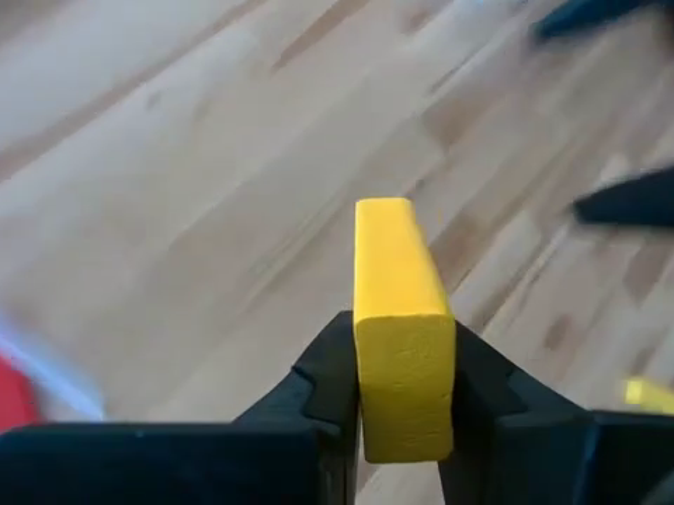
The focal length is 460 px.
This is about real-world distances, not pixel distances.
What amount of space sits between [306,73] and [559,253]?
0.931 ft

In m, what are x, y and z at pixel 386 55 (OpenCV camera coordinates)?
(0.041, -0.162, 0.372)

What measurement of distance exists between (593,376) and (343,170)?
0.316 m

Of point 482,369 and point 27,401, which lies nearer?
point 482,369

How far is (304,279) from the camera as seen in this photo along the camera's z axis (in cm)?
33.3

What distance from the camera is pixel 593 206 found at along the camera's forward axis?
11.4cm

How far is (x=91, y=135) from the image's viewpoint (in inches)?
11.37

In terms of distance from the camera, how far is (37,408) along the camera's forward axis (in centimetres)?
26.6

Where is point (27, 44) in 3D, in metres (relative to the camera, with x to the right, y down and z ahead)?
(-0.187, -0.126, 0.279)

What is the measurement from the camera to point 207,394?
0.302 meters

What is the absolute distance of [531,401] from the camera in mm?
64

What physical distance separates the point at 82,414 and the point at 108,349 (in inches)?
1.57

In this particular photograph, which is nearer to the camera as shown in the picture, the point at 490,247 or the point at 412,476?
the point at 412,476

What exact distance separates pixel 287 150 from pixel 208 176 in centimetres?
6.0

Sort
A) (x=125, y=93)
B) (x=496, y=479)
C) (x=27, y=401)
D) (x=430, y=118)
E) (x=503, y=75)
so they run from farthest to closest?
(x=503, y=75), (x=430, y=118), (x=125, y=93), (x=27, y=401), (x=496, y=479)

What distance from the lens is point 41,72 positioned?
281 mm

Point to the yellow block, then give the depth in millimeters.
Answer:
(398, 330), 71 millimeters

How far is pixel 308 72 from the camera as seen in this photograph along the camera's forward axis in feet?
1.134
